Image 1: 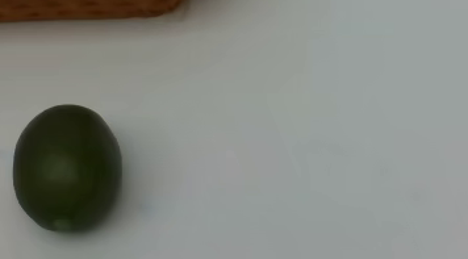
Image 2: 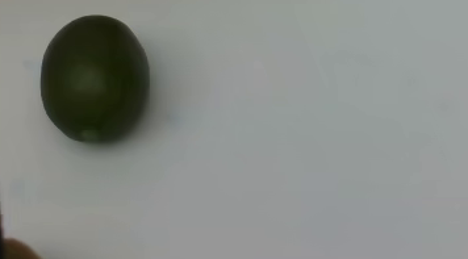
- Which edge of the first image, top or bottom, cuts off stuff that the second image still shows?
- bottom
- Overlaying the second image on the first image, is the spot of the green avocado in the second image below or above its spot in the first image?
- above
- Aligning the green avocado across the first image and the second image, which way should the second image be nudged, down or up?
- down
